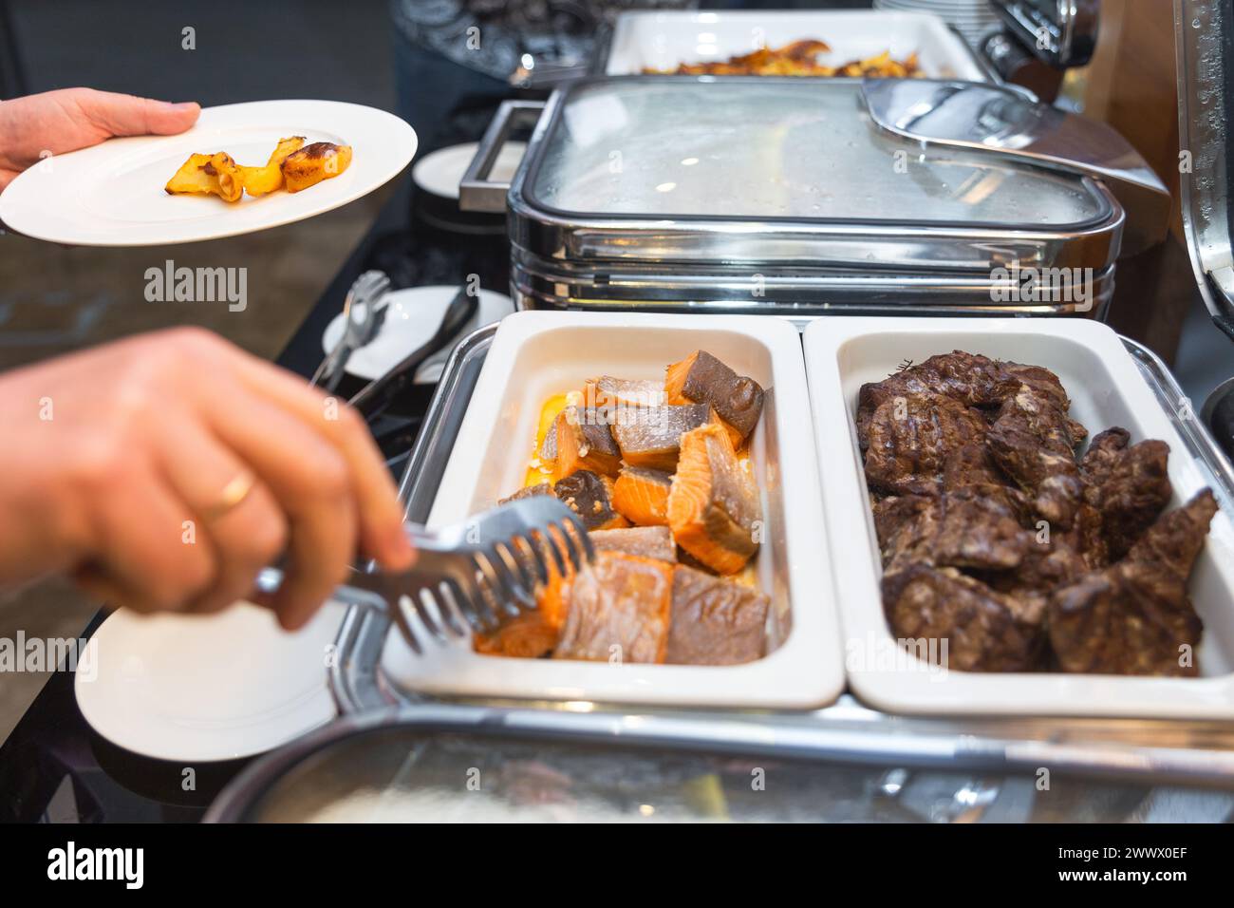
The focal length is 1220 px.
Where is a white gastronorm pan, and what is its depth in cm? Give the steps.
Pixel: (774, 467)
Edges: (511, 315), (789, 705)
Apparent span = sqrt((789 - 511)^2 + (705 - 315)^2) = 479 px
Real span ≈ 32.6 cm
Distance = focal length * real span / apparent span = 1220 * 32.6 / 479 = 83.0 cm
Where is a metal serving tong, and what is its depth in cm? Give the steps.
Pixel: (469, 570)
Edges: (259, 590), (585, 535)
Apparent span = sqrt((585 - 259)^2 + (590 - 535)^2) = 331 px
Real span ≈ 18.4 cm
Distance = focal length * real span / apparent span = 1220 * 18.4 / 331 = 67.8 cm
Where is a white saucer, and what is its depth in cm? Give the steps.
Pixel: (208, 682)
Edges: (77, 690), (324, 674)
Apparent span = sqrt((324 - 77)^2 + (690 - 674)^2) = 248 px
Real span ≈ 16.0 cm
Distance = focal length * real span / apparent span = 1220 * 16.0 / 248 = 78.7 cm
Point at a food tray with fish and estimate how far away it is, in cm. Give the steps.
Pixel: (650, 517)
Edges: (613, 316), (687, 706)
Apparent span = sqrt((687 - 613)^2 + (706 - 316)^2) = 397 px
Real span ≈ 27.2 cm
Distance = focal length * real span / apparent span = 1220 * 27.2 / 397 = 83.6 cm
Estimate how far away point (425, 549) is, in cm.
65.0
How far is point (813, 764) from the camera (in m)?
0.654
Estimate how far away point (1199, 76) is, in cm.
96.9
